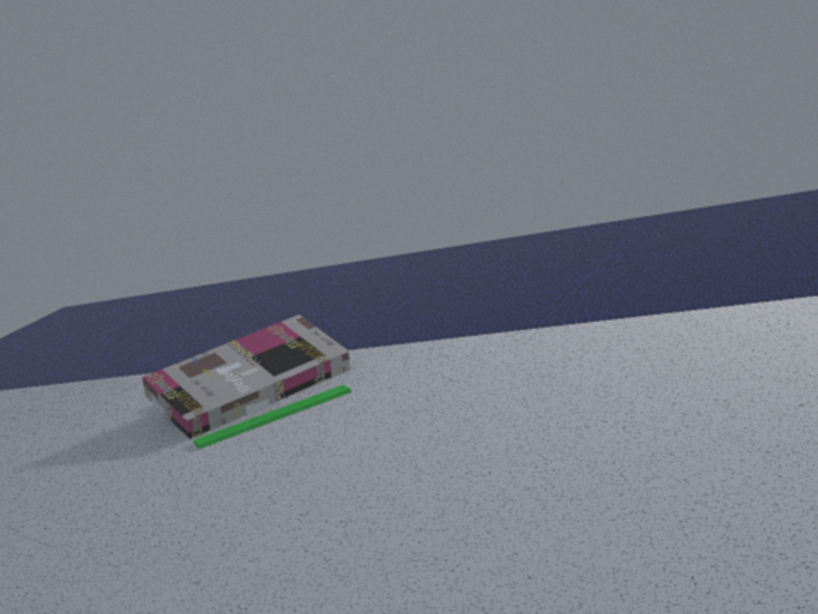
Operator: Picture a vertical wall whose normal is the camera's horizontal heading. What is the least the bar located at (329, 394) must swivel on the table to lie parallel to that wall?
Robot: 24 degrees.
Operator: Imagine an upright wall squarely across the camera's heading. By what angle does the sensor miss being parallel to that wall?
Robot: 13 degrees.
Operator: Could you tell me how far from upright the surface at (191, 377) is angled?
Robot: 69 degrees.
